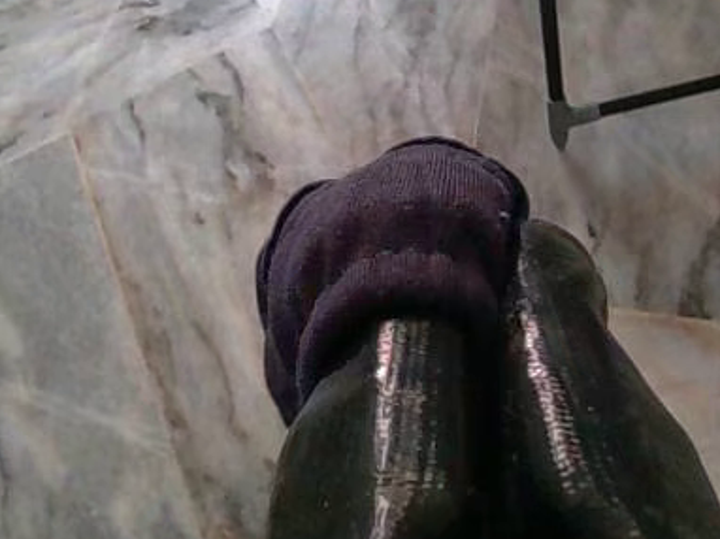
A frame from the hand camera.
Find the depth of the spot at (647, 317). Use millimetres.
roughly 785 millimetres
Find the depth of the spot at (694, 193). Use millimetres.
roughly 829 millimetres
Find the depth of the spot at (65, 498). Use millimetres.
roughly 832 millimetres
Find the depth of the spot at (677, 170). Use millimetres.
roughly 843 millimetres
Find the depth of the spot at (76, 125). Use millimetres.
roughly 1028 millimetres
